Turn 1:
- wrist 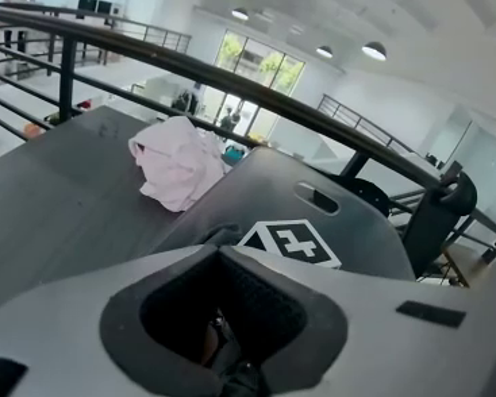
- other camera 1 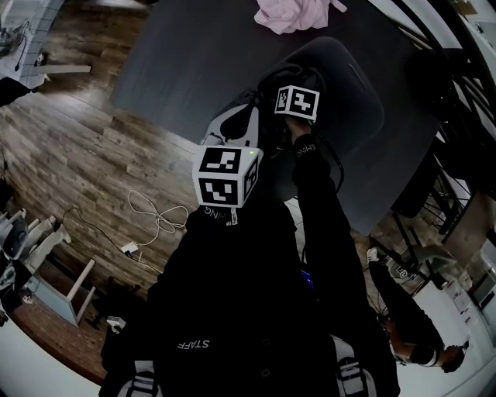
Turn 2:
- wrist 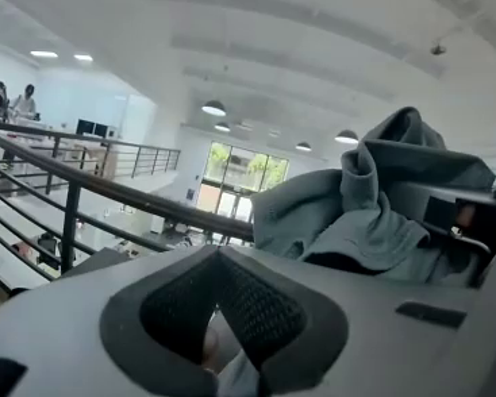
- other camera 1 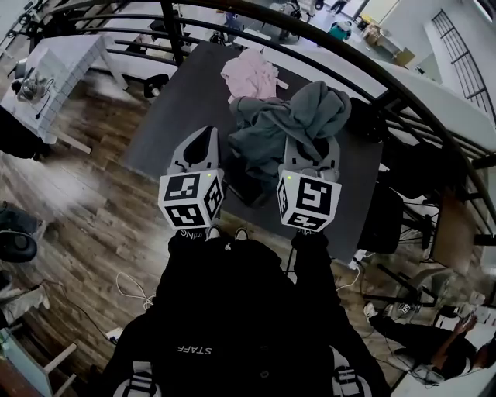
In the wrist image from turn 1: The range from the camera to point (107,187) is 0.39 meters.
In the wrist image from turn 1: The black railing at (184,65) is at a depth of 0.61 meters.
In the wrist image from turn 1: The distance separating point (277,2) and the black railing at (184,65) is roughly 6.29 meters.
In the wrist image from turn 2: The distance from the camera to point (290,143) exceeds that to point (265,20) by 4.44 meters.
